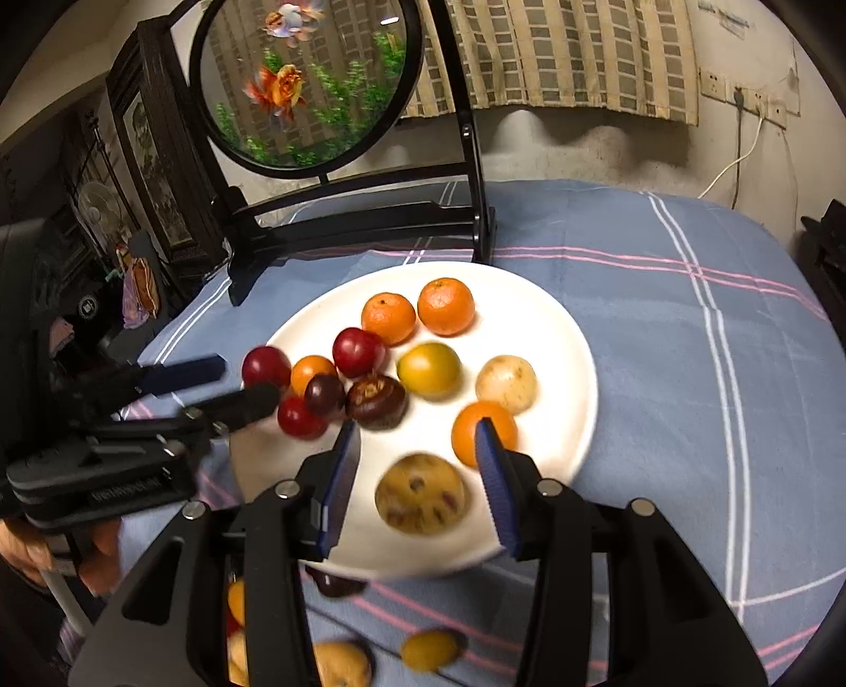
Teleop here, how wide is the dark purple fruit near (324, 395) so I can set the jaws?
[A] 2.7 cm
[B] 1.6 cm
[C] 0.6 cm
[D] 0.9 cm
[A]

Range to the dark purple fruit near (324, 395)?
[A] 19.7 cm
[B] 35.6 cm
[A]

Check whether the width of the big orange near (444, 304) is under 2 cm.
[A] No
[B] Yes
[A]

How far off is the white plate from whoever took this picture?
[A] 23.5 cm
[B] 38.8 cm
[A]

